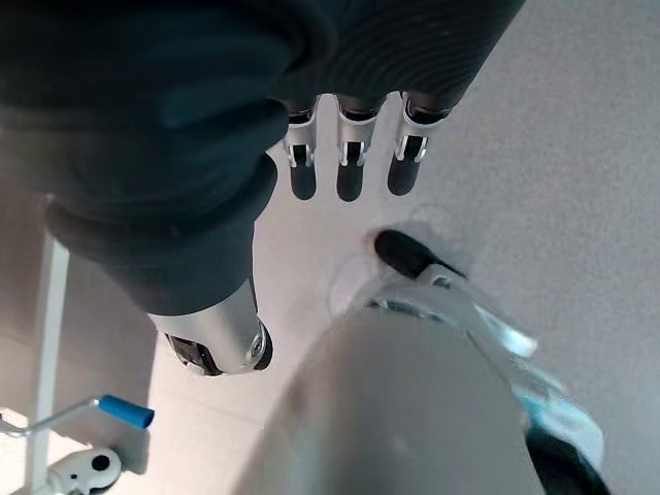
point (523, 161) camera depth ... 585 mm.
point-to-point distance point (260, 169)–point (648, 55) ... 784 mm.
camera-to-point (262, 180) distance ... 88 mm.
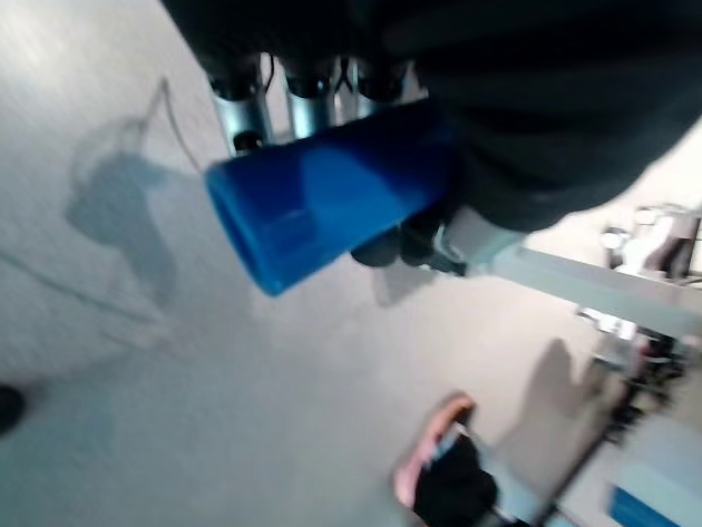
point (678, 136) camera depth ... 63 mm.
point-to-point distance point (162, 508)–point (332, 284) ... 390 mm.
camera-to-point (129, 211) distance ... 400 mm.
